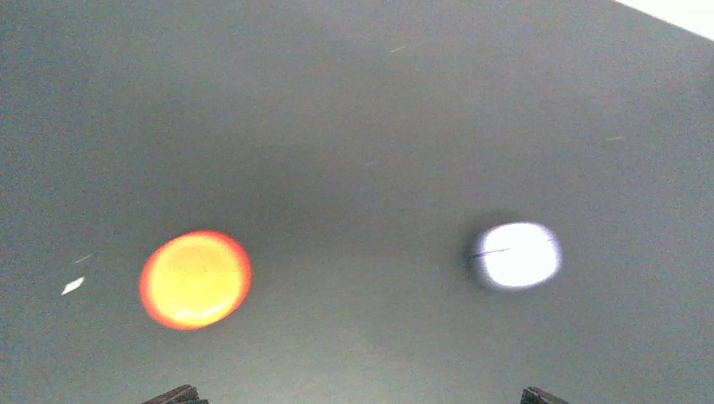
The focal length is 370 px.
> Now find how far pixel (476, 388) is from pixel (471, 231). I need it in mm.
Looks like 109 mm.
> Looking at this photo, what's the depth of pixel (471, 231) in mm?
Its depth is about 280 mm.
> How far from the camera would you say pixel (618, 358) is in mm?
About 289 mm from the camera.
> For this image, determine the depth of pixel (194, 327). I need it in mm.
200 mm or so.
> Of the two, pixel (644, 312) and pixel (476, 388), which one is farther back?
Pixel (644, 312) is the more distant one.
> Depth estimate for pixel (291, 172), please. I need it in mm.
247 mm.
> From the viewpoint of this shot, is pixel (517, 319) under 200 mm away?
No.
